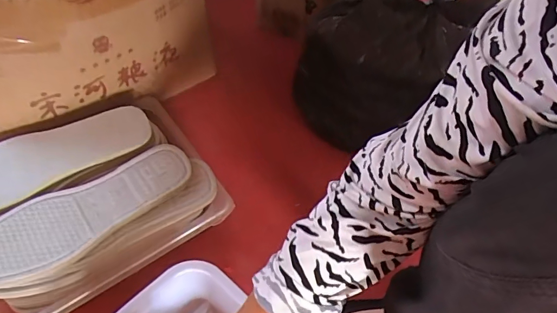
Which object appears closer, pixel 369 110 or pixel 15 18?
pixel 15 18

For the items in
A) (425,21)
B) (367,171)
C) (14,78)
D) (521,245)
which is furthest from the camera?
(425,21)

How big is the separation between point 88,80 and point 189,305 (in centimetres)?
34.2

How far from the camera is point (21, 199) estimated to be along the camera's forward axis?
52.2 centimetres

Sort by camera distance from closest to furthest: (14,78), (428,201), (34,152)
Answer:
(428,201) < (14,78) < (34,152)

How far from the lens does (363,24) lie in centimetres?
61.6

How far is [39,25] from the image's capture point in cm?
47.9

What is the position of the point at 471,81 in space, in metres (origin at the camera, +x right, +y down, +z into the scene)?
(0.110, -0.043, 0.233)

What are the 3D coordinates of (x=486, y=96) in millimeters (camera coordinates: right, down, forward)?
(110, -32, 216)

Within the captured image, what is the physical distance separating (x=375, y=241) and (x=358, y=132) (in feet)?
0.986

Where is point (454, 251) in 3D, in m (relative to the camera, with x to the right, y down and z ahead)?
(0.105, 0.056, 0.244)

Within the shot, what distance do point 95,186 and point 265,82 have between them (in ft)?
1.802

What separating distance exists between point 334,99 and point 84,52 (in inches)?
13.71

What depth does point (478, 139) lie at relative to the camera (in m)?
0.229

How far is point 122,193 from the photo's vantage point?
522 mm

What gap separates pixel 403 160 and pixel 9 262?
44.7 centimetres

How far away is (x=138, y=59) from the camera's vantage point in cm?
60.9

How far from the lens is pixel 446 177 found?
254 mm

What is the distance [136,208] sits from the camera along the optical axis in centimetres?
51.3

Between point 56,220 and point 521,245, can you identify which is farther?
point 56,220

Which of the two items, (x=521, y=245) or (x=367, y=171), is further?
(x=367, y=171)

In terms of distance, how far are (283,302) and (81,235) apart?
27.7 cm

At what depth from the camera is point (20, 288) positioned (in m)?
0.480
